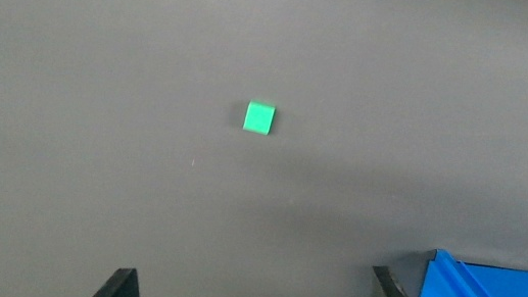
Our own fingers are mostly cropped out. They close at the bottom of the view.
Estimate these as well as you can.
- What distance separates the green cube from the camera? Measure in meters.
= 0.545
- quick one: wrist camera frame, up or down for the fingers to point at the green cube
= up
